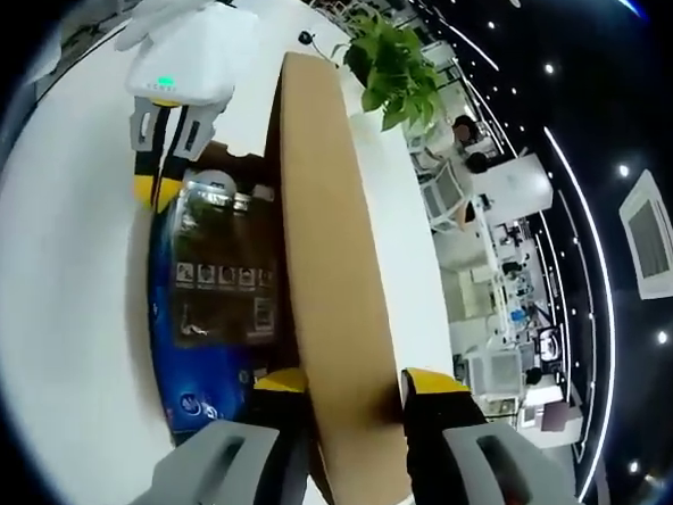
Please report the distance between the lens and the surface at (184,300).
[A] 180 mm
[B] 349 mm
A
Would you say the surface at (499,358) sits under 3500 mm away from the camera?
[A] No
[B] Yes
B
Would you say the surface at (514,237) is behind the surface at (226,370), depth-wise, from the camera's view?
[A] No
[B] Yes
B
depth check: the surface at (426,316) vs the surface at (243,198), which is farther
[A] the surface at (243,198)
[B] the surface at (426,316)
B
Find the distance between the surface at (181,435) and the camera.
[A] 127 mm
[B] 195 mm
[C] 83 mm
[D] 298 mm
A
